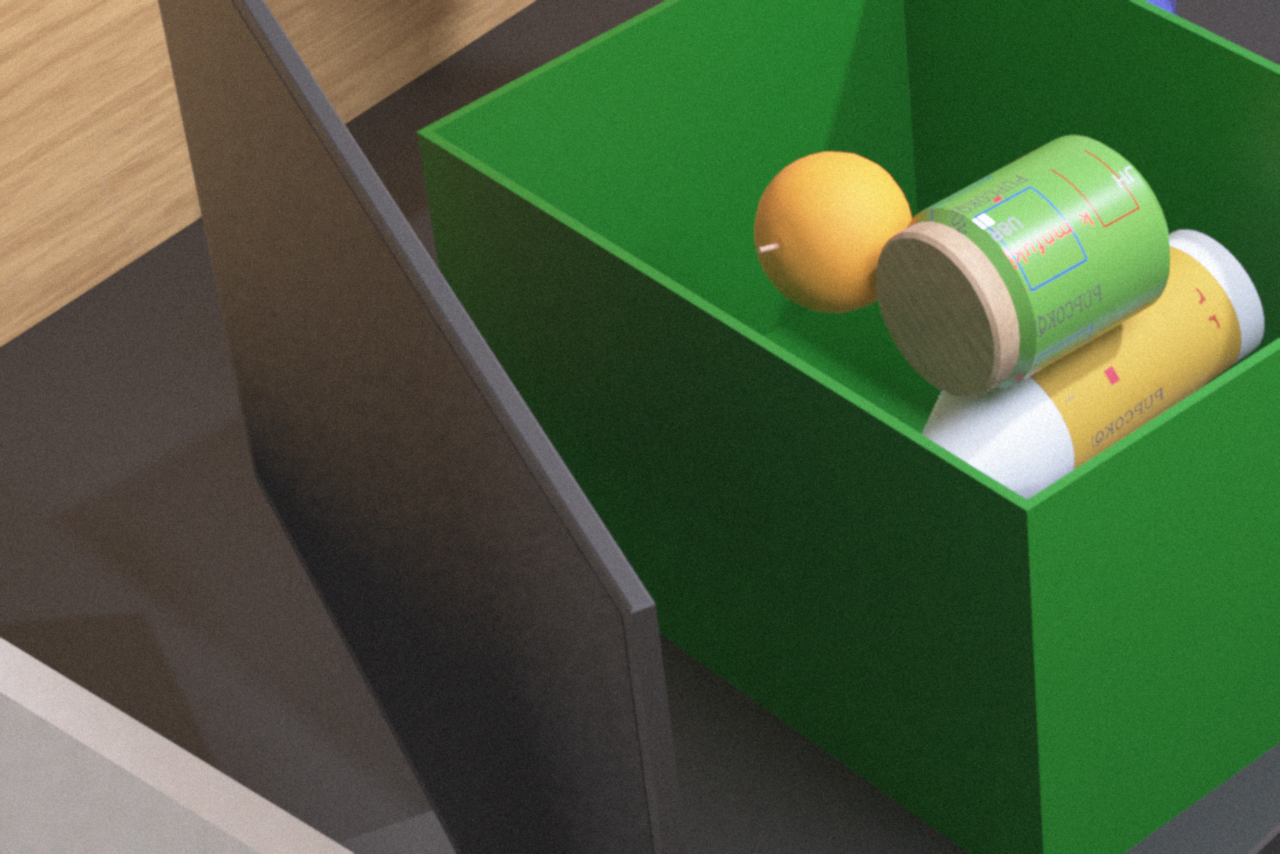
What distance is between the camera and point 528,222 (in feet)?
5.713

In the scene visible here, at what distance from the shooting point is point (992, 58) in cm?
192.1

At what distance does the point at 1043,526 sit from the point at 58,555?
58.7cm

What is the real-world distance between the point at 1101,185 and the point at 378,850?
17.03 inches

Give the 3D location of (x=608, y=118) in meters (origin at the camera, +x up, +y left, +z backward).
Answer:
(0.147, 0.015, -1.856)

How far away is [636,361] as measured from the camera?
5.651 ft

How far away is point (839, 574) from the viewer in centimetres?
166.8

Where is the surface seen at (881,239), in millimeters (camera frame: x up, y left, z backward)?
(83, -107, -1723)

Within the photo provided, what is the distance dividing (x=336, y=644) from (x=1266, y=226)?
480 millimetres

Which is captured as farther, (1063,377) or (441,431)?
(1063,377)

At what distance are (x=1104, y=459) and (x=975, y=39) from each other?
0.430m

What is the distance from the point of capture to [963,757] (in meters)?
1.657

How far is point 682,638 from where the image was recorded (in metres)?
1.812

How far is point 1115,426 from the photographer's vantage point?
1.759m

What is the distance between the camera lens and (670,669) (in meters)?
1.807

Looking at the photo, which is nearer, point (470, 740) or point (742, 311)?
point (470, 740)

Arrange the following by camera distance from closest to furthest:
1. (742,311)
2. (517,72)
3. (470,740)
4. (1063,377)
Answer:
1. (470,740)
2. (1063,377)
3. (742,311)
4. (517,72)

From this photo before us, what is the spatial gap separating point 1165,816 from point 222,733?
0.438 metres

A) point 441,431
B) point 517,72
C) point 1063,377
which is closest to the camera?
point 441,431

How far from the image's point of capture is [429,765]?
1.601 metres

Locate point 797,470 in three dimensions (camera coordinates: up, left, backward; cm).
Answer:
(-1.9, -6.7, -165.5)

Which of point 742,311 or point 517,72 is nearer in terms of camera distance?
point 742,311

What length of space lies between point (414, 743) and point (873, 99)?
51.1 cm
